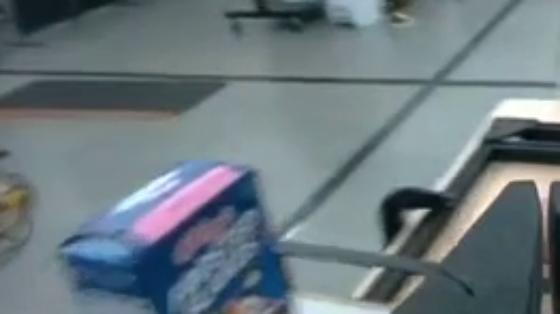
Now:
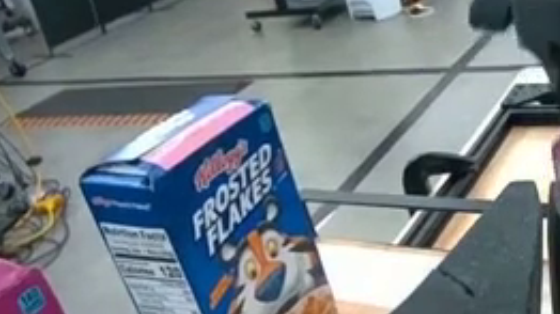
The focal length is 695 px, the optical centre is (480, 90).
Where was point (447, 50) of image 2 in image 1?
[427, 61]
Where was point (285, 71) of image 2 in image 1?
[261, 74]
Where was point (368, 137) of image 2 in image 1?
[340, 149]
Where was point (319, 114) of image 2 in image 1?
[292, 121]
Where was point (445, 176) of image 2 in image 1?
[420, 211]
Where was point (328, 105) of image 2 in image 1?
[303, 111]
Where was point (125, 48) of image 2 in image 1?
[98, 40]
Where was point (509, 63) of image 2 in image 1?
[491, 78]
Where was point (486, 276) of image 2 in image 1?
on the gripper
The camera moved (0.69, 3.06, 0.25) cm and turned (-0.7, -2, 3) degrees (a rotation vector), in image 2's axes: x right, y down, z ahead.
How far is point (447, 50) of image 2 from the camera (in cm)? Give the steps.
Match in image 1: (427, 61)
Lens distortion: small
Without the rotation = (427, 61) rotated by (0.7, 2, -3) degrees = (450, 55)
Parallax in y = 55 − 50 = 5 px, too small to triangulate
Depth ≈ 375.8 cm
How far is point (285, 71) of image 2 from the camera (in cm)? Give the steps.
Match in image 1: (261, 74)
Lens distortion: small
Without the rotation = (261, 74) rotated by (0.7, 2, -3) degrees = (287, 76)
Parallax in y = 76 − 71 = 5 px, too small to triangulate
Depth ≈ 387.4 cm
